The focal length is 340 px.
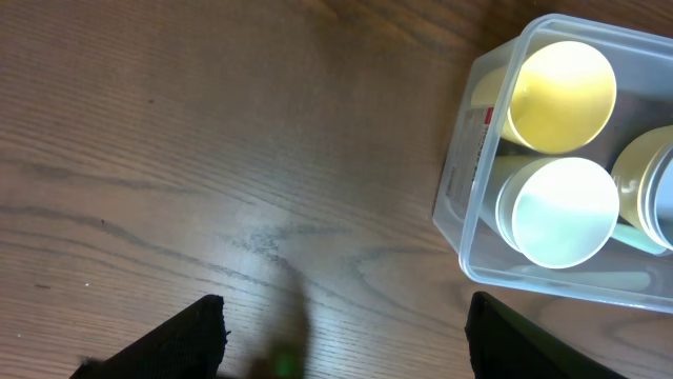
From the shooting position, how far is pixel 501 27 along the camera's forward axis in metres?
0.30

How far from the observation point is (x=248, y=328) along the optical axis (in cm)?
35.0

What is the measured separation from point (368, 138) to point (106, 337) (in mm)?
328

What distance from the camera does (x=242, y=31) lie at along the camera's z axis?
11.39 inches

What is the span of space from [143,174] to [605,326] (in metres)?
0.51

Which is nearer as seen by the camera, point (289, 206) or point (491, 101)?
point (491, 101)

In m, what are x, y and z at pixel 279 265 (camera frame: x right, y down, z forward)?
(-0.060, 0.075, 0.338)

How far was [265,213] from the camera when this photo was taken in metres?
0.33

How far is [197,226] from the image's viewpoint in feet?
1.06

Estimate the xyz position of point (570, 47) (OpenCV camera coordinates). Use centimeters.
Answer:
(15.5, -9.5, 22.7)

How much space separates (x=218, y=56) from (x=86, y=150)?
0.474 ft

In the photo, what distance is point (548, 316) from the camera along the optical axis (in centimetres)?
37.3

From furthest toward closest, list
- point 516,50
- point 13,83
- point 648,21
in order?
1. point 648,21
2. point 13,83
3. point 516,50

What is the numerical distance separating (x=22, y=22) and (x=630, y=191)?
53.8 centimetres

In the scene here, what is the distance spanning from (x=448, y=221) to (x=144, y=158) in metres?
0.28

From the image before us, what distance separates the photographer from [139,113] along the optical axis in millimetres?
297

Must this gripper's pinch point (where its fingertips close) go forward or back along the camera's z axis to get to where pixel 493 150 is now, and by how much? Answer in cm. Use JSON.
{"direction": "forward", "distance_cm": 13.2}

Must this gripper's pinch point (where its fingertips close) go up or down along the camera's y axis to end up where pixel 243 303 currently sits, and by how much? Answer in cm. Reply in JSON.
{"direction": "down", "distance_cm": 8.1}

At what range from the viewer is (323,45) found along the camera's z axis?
29.7 cm

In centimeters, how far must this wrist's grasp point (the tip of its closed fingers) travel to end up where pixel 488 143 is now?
17.9

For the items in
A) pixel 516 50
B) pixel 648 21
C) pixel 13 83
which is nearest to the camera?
pixel 516 50

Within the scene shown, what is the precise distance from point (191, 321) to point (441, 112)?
29.0 centimetres

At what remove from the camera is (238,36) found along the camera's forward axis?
0.952 ft

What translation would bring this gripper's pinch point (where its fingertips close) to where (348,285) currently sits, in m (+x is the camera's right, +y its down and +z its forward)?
(0.010, 0.064, 0.253)

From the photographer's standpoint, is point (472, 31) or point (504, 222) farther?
point (472, 31)

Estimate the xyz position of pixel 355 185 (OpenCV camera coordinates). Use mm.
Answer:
(16, -4, 326)

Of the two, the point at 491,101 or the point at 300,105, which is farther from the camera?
the point at 300,105
